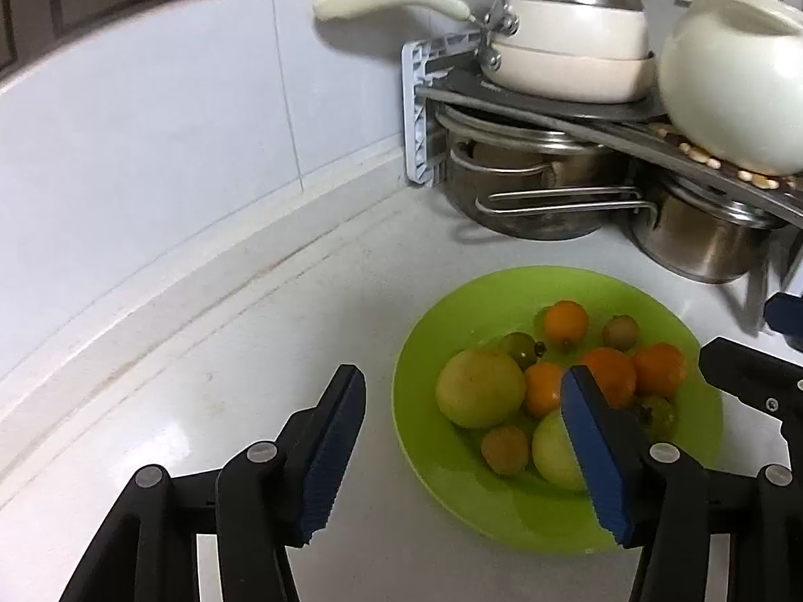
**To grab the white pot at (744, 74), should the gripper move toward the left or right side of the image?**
Right

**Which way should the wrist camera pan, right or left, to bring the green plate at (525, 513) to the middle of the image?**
Right

